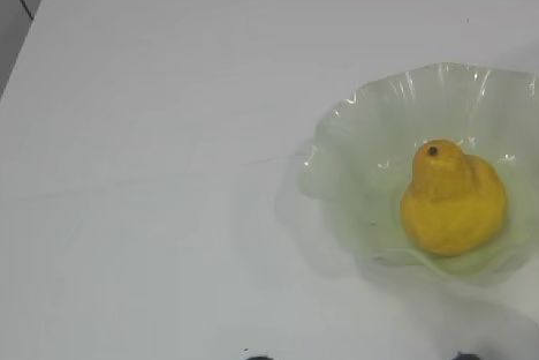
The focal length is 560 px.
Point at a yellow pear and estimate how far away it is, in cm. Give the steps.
Pixel: (450, 199)
Edges: (440, 256), (469, 155)
Size in the image = √((469 - 440)² + (256 - 155)²) = 105 px
Actual size ≈ 7.0 cm
Depth = focal length × actual size / size in the image = 560 × 7.0 / 105 = 37.3 cm
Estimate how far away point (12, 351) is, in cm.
39.7
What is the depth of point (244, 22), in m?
0.66
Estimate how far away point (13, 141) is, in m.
0.56
